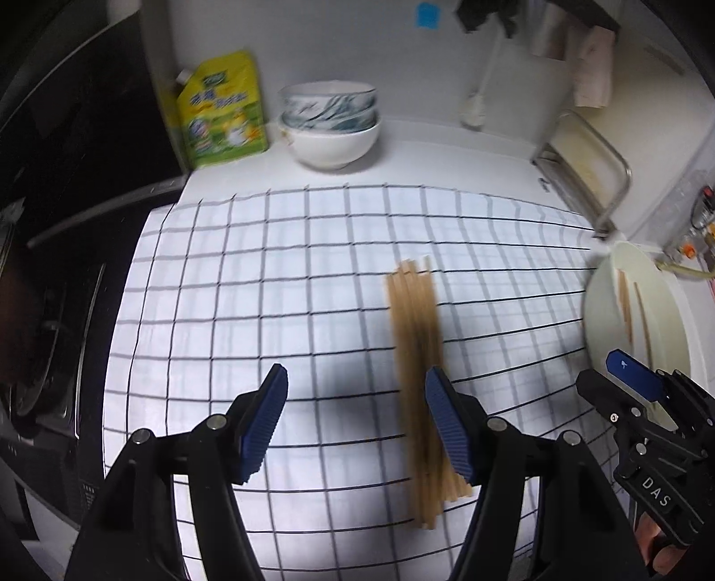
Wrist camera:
d(the yellow-green pouch at x=219, y=112, the white checked cloth at x=268, y=291) (millimeters): 298
the white checked cloth at x=268, y=291 camera range (millimeters): 259
the yellow-green pouch at x=219, y=112 depth value (millimeters): 299
the point at x=152, y=317 / the point at x=142, y=238 distance (millimeters): 116
lens-to-point at x=549, y=364 distance (millimeters): 245
